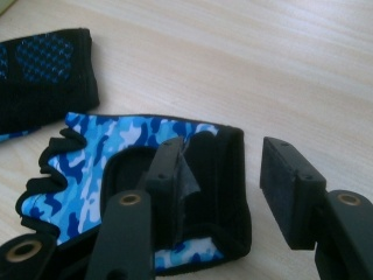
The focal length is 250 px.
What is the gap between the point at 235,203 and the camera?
12.7 cm

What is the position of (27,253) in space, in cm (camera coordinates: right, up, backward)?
(-3.3, -2.4, -5.5)

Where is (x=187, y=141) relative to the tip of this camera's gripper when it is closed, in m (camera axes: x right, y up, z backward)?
(-0.014, 0.006, -0.016)

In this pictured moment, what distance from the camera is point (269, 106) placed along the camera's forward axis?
0.153 metres

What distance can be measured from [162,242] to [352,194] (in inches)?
2.16

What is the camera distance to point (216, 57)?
17.6 centimetres

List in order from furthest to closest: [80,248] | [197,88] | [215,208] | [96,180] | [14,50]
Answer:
[14,50] → [197,88] → [96,180] → [215,208] → [80,248]

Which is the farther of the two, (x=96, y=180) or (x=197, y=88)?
(x=197, y=88)

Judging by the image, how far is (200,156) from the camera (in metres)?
0.121

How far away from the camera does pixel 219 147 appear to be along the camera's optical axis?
0.130m

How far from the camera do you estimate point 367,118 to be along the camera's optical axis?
13.9 cm

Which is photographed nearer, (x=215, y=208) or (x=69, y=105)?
(x=215, y=208)

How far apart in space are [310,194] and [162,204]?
4.1 cm

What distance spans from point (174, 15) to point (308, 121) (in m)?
0.132

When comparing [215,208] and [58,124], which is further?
[58,124]

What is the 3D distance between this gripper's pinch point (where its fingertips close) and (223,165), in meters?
0.017

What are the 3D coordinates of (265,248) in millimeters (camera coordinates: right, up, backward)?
(39, -53, -121)

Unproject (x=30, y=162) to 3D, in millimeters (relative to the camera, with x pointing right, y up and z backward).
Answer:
(-100, -15, -169)

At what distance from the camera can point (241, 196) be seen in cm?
12.9

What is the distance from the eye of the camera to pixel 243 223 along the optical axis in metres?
0.123

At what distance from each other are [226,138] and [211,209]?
0.132 ft

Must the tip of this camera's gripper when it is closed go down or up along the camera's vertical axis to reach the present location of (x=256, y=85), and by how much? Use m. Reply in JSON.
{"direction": "up", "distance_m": 0.041}

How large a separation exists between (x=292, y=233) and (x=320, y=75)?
121 mm

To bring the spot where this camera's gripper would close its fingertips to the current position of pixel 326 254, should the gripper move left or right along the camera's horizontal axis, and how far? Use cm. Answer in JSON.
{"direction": "right", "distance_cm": 2.1}

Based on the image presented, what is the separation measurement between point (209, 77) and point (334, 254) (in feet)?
0.434

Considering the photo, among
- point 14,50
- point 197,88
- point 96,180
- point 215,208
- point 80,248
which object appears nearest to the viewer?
point 80,248

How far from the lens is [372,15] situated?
0.167m
